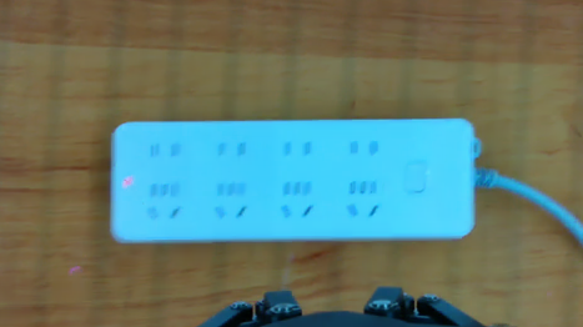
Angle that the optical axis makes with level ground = 85°
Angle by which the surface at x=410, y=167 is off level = 3°
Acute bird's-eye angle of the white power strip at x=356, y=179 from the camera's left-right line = 1°
